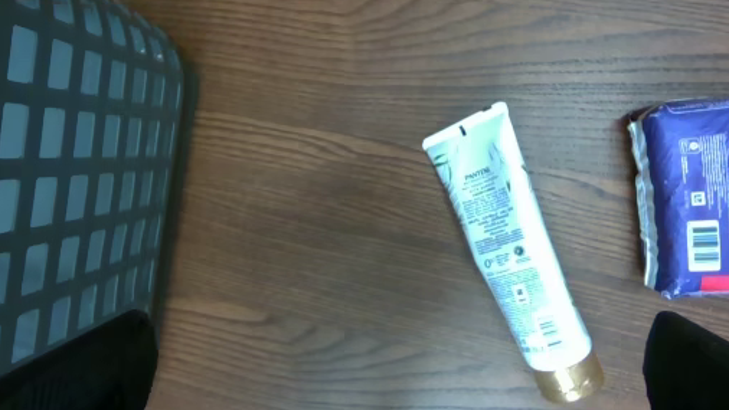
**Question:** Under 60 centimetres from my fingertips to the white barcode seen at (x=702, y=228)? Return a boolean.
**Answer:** true

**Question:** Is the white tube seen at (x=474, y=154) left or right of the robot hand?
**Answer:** right

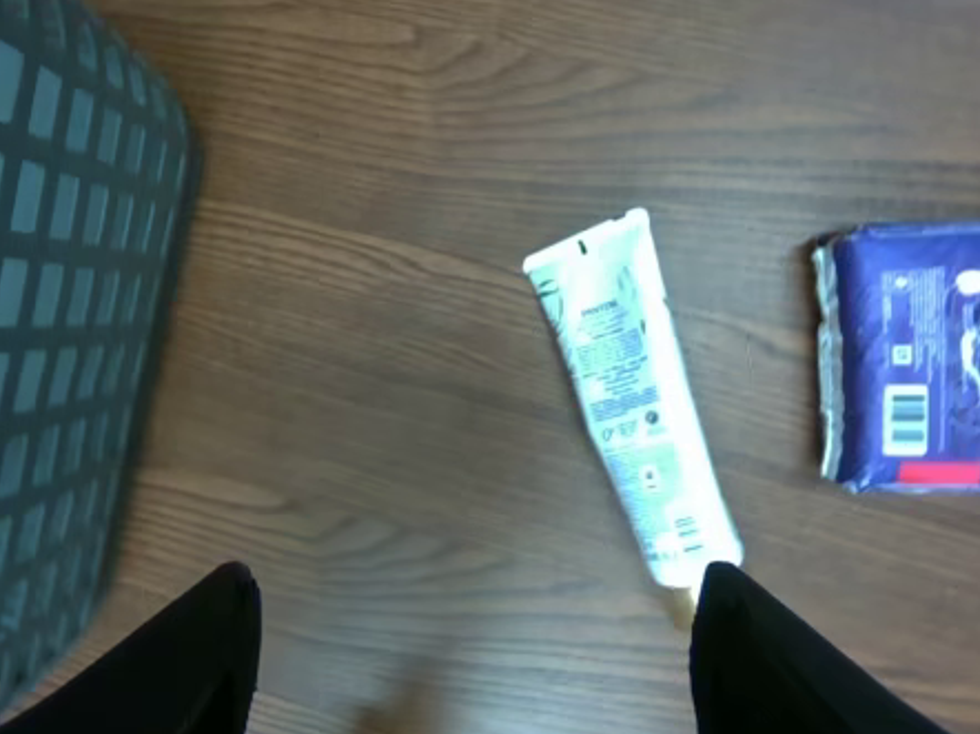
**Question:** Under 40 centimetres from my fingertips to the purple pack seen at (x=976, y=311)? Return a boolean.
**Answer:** true

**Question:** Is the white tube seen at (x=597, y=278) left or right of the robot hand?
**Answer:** right

